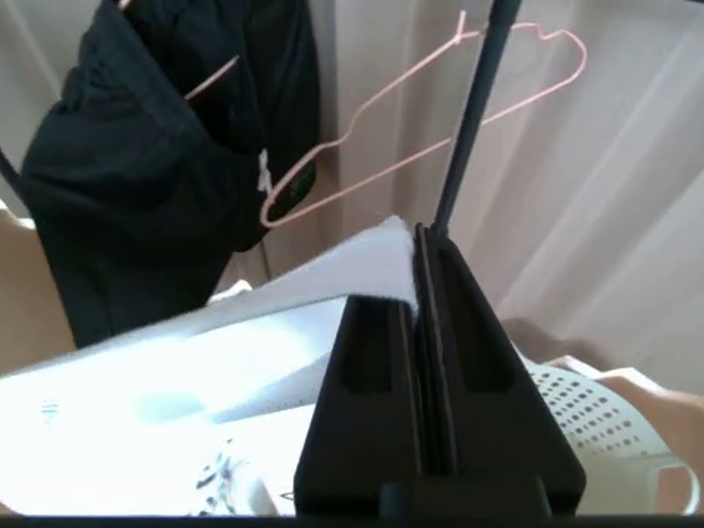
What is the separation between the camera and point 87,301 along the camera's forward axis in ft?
2.01

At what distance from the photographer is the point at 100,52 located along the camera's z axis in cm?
45.7

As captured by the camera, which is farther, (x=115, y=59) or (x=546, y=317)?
(x=546, y=317)

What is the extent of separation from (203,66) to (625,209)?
2.452 ft

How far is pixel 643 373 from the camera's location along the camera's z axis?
1350 mm

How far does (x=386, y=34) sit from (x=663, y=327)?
96.3 cm

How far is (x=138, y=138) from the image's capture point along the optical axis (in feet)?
1.69

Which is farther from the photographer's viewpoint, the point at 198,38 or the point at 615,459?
the point at 615,459

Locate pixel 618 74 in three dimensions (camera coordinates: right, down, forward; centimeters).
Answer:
(37.7, -26.8, 65.4)

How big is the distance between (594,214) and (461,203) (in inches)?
9.97

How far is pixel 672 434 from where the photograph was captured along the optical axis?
1.33m

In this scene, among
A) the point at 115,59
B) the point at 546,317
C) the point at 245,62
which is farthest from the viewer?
the point at 546,317

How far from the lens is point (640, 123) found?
70.3cm

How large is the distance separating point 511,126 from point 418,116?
15.7 centimetres

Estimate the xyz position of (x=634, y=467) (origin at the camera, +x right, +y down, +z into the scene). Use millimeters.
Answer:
(644, 463, 1051)

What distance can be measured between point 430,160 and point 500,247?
297 mm

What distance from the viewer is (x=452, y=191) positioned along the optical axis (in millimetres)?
567

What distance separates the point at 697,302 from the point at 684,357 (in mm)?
283

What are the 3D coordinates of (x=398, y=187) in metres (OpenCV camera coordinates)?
(0.098, -0.161, 0.993)

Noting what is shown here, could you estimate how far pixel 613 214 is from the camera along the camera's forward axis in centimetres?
87.4

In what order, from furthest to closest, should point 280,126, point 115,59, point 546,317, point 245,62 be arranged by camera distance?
point 546,317 → point 280,126 → point 245,62 → point 115,59

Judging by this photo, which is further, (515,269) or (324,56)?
(515,269)

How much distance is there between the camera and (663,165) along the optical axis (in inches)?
29.56
